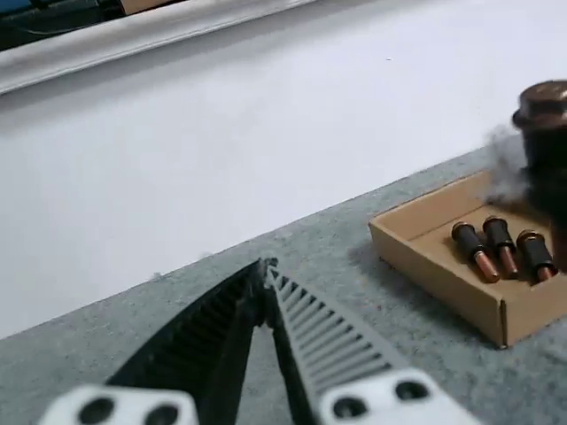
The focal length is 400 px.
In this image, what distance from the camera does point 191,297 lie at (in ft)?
1.34

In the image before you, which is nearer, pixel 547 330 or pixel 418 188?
pixel 547 330

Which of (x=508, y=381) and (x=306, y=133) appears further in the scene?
(x=306, y=133)

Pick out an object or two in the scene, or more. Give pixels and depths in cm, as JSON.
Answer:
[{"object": "held bolt", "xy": [543, 105], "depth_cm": 12.0}, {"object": "box", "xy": [444, 275], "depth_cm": 28.8}]

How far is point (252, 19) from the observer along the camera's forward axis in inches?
16.35

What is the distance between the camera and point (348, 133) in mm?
496

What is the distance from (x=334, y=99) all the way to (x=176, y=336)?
422mm

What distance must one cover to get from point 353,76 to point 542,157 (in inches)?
14.63

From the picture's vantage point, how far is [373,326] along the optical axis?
0.999 feet

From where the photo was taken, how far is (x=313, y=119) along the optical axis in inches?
18.74

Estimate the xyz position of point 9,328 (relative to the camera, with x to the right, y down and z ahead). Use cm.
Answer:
(-31.4, 13.1, 45.6)

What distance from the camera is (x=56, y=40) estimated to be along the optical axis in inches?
14.29

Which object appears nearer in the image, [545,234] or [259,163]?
[545,234]

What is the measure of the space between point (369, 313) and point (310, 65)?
282mm

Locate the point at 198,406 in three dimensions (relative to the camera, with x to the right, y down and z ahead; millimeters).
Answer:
(-16, 37, 77)

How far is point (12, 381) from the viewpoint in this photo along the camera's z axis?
1.171 ft

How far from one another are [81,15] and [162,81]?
0.303 ft

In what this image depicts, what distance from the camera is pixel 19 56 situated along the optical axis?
1.181 feet
